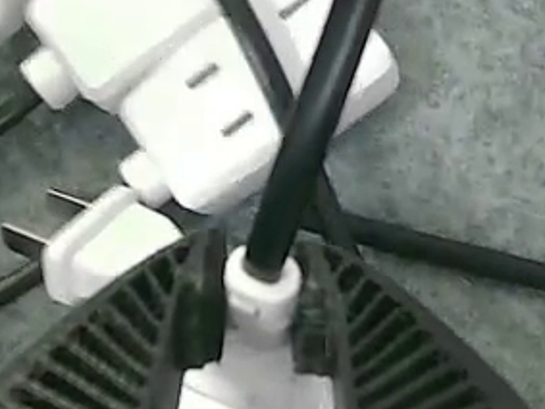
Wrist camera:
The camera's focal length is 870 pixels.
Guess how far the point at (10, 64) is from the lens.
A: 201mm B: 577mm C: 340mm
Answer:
A: 201mm
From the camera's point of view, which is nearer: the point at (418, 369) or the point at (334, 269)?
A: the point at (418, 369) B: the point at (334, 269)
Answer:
A: the point at (418, 369)
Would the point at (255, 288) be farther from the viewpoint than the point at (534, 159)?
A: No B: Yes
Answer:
A: No
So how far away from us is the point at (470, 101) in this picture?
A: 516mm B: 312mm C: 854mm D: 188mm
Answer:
D: 188mm
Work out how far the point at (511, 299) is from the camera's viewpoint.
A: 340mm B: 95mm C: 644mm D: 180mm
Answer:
D: 180mm
